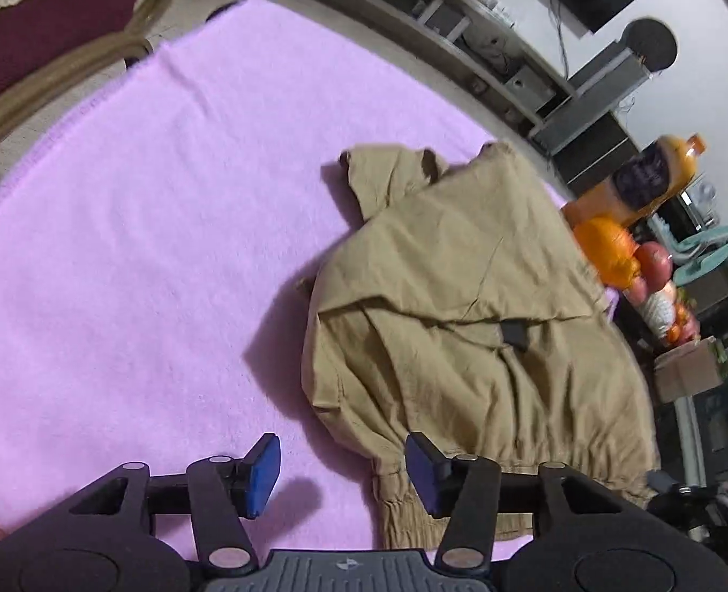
Prompt: Is pixel (x=259, y=187) nearer the camera than the juice bottle located at (x=652, y=177) is? Return a boolean.
Response: true

Prompt: How far does pixel (x=381, y=541) lie from the point of view of this shot? Measure in metres. Number only.
Response: 0.19

Prompt: What distance is the lilac towel located at (x=122, y=247) from the camera at? Measure in metres. Number only.
Response: 0.19

Prompt: Report the depth value at pixel (x=238, y=152). Measure in metres. Number only.
Response: 0.28

Prompt: Any idea how far pixel (x=238, y=152) is from the lilac towel located at (x=122, y=247)? Measure in metres. Number only.
Response: 0.13

Prompt: I need to know: is pixel (x=662, y=168) nearer the camera than pixel (x=254, y=381) is? Return a boolean.
Response: false

